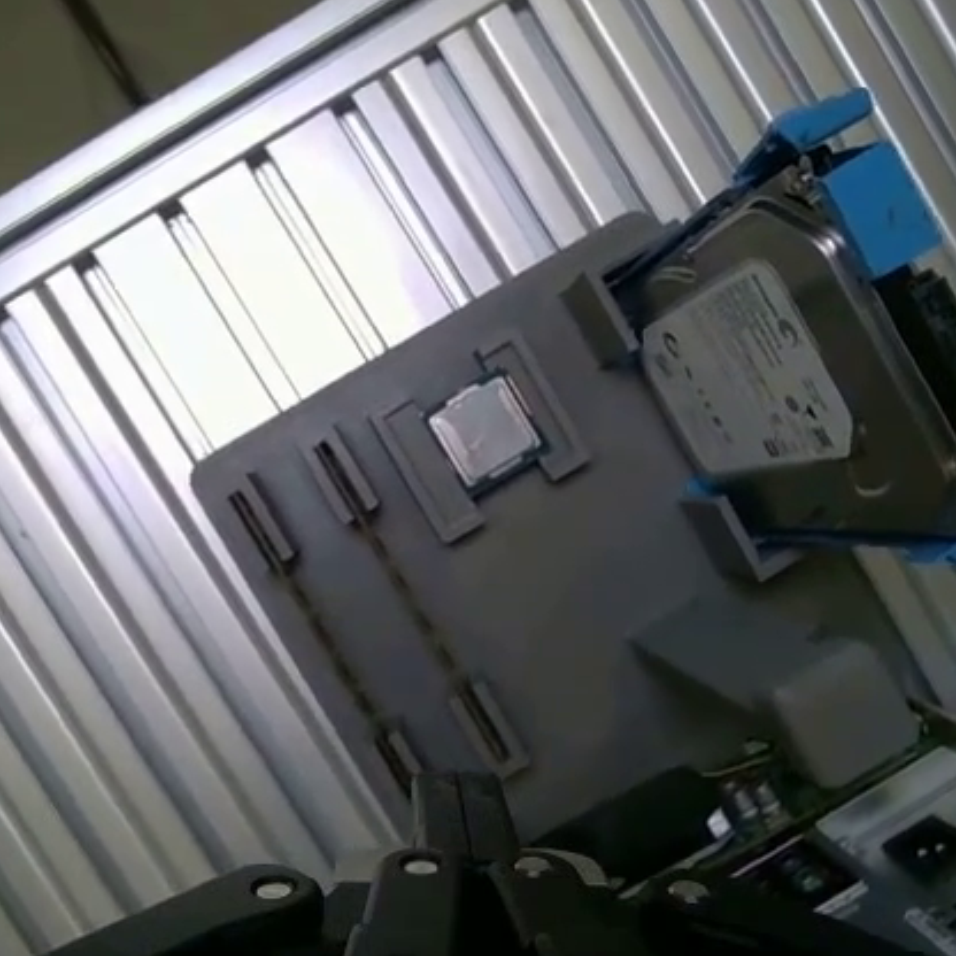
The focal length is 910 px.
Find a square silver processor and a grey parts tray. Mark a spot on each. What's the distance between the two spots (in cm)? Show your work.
Square silver processor: pixel (486, 430), depth ~ 33.7 cm
Grey parts tray: pixel (460, 532), depth ~ 33.9 cm
Gap in the image plane ~ 3.9 cm
Depth gap = 33.9 - 33.7 = 0.2 cm
Total distance = sqrt(gap in the image plane**2 + depth gap**2) = sqrt(3.9**2 + 0.2**2) = 3.9 cm
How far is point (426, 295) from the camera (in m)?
0.352
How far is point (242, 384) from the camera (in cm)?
35.2
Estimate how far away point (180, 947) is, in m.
0.094
